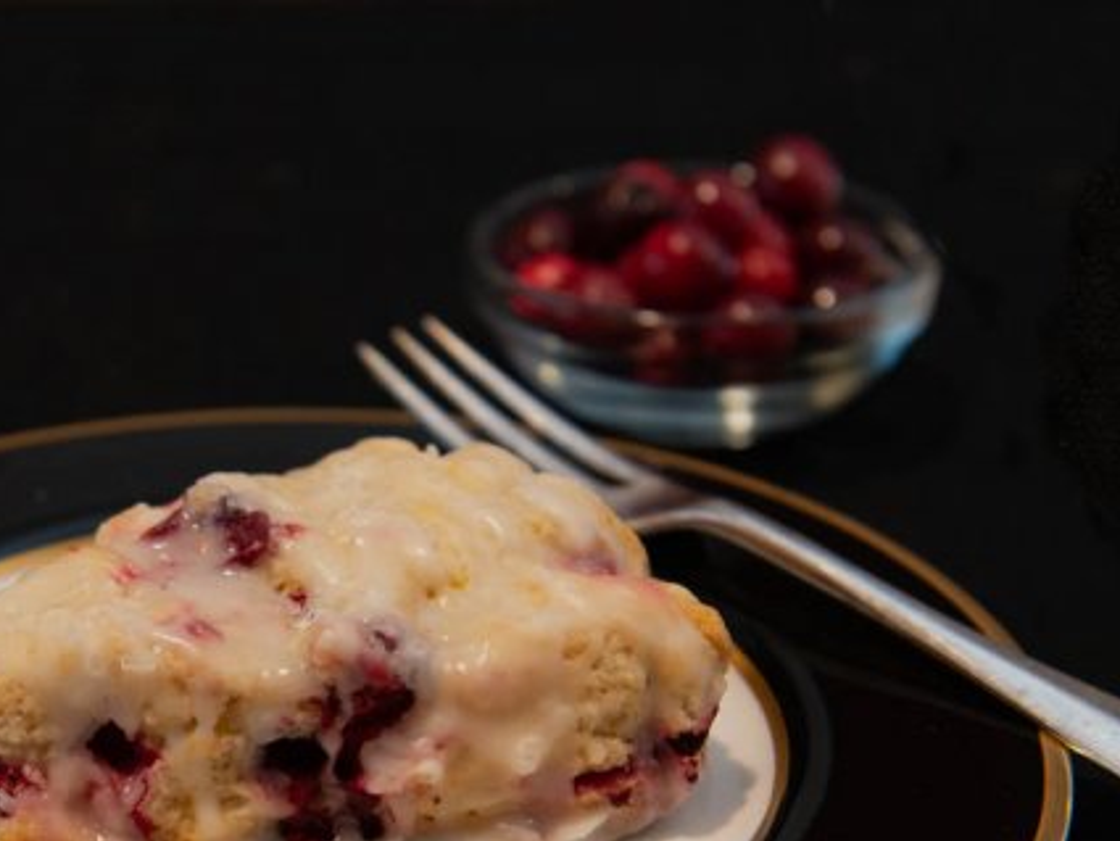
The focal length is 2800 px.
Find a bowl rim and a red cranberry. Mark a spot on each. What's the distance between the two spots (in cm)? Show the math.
Bowl rim: at (581, 180), depth ≈ 46.5 cm
Red cranberry: at (678, 267), depth ≈ 42.8 cm
Difference across the image ≈ 2.5 cm
Depth difference = 46.5 - 42.8 = 3.7 cm
Total distance = √(difference across the image² + depth difference²) = √(2.5² + 3.7²) = 4.5 cm
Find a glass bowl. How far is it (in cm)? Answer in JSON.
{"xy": [712, 344], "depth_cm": 42.1}
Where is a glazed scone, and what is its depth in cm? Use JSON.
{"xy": [317, 684], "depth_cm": 32.6}
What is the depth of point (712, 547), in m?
0.383
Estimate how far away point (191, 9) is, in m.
0.582
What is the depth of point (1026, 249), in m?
0.499
